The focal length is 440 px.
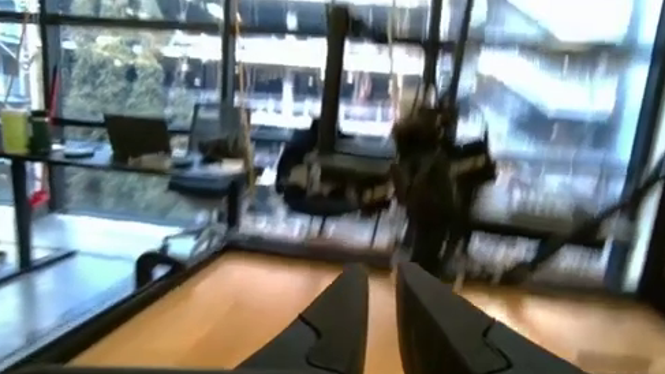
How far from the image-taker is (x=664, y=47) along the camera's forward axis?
3.009m

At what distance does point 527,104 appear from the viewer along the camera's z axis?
3.276 metres

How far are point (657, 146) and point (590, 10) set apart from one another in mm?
1054

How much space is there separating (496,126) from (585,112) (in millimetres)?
623

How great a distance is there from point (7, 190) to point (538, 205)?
3.803m

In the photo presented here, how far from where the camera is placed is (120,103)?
3.636 meters

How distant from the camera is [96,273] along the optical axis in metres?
2.870

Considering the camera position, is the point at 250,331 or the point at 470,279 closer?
the point at 250,331

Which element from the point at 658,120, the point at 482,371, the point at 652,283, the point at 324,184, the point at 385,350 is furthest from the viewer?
the point at 658,120

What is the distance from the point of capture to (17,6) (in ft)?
12.016

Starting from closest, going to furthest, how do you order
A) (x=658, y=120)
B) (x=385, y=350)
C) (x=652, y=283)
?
1. (x=385, y=350)
2. (x=652, y=283)
3. (x=658, y=120)

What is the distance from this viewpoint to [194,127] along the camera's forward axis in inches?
103.96

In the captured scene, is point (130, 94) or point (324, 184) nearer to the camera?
point (324, 184)

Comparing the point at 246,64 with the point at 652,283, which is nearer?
the point at 652,283

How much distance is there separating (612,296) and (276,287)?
21.62 inches

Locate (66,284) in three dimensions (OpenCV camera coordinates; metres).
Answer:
(-1.620, 0.595, 2.664)

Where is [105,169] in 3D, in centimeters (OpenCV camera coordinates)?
(-108.7, -8.0, 212.9)

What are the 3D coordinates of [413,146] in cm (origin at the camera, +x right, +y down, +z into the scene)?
(11.0, -5.5, 61.0)

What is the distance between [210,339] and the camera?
50.9cm

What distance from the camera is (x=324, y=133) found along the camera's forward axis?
3.963ft

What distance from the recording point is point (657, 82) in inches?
119.32

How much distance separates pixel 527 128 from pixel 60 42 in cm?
378.8

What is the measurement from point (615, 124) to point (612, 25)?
0.686 m
